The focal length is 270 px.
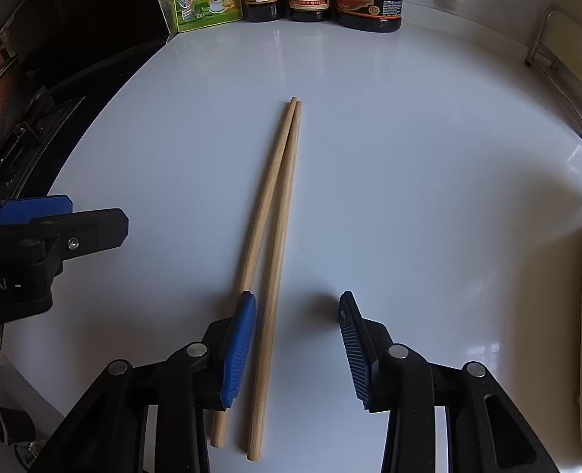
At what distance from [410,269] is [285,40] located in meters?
0.310

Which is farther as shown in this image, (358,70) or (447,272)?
(358,70)

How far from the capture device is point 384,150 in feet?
0.559

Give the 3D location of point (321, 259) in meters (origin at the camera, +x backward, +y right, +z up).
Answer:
(-0.139, 0.016, -0.012)

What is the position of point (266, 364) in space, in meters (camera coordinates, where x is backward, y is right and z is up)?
(-0.114, -0.012, -0.060)

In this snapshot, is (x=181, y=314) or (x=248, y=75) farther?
(x=248, y=75)

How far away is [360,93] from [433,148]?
8.3 centimetres

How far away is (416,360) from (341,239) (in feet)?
0.274

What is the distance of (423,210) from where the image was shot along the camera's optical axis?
14.7cm

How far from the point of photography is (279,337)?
123mm

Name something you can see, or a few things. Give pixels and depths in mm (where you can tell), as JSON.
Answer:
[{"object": "metal rack", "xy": [574, 74]}, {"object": "glossy white countertop", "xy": [423, 204], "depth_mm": 149}]

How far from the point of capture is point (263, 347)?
11.8 cm

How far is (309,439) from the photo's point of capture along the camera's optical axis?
0.322 feet

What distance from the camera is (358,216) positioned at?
0.149 meters

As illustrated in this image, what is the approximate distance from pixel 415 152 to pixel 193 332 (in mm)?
184

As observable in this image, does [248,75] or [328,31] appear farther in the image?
[328,31]

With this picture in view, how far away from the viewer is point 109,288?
0.462ft

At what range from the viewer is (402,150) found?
17.0 cm
